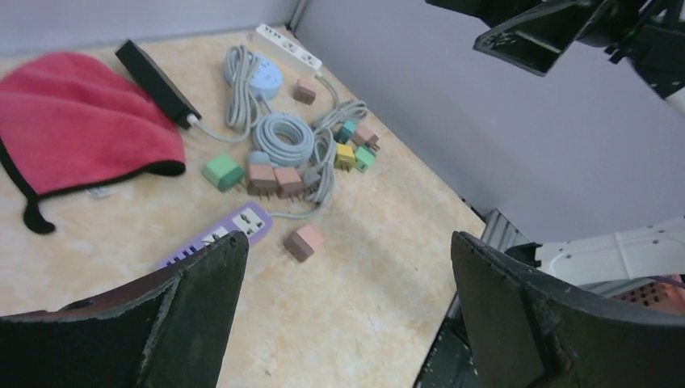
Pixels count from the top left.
Was the camera aimed too far left to have the plug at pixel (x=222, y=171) centred?
no

Pushing the plug from its right side in the image, would it travel toward the middle or the edge of the photo?
the edge

Suppose a laser rangefinder on the camera measures both. Which reflection returns sooner, the socket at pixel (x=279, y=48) or the plug?
the plug

If the robot must leave behind whichever item appears nearer the bottom of the photo, which of the socket or the purple power strip does it take?
the socket

